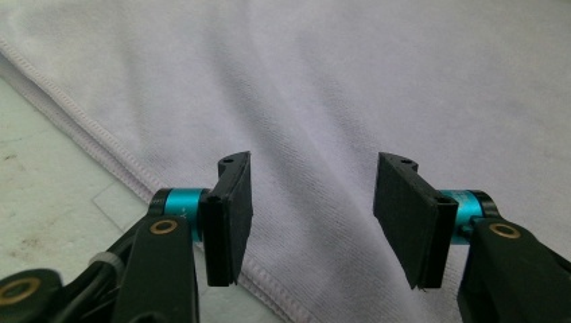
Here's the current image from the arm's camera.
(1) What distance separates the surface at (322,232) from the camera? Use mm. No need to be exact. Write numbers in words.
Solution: One hundred twenty-nine millimetres
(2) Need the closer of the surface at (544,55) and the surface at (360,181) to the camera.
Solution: The surface at (360,181)
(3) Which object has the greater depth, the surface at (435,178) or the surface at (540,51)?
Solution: The surface at (540,51)
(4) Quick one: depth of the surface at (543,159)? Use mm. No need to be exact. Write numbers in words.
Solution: One hundred fifty-eight millimetres
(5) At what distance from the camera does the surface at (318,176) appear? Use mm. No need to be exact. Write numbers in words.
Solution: One hundred forty-six millimetres
